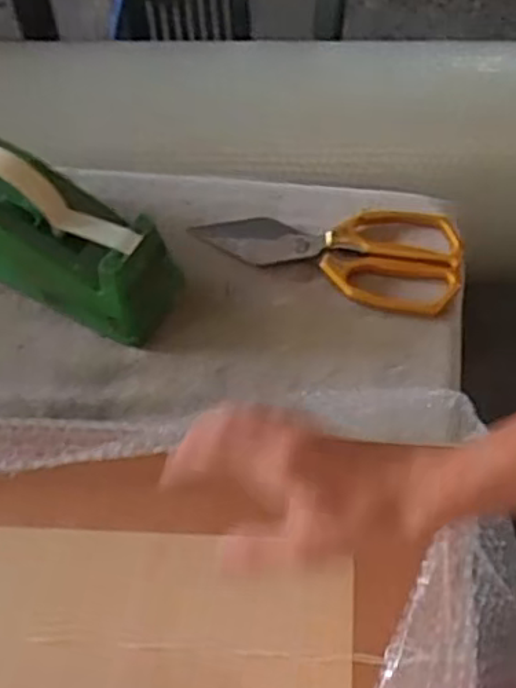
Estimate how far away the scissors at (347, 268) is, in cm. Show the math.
Opposite edges: (191, 231), (461, 242)
Actual span parallel to the image plane ~ 23.1 cm
Apparent span = sqrt((461 - 191)**2 + (242 - 231)**2) = 270 px
Focal length ~ 770 px
Depth = focal length * actual span / apparent span = 770 * 23.1 / 270 = 65.9 cm
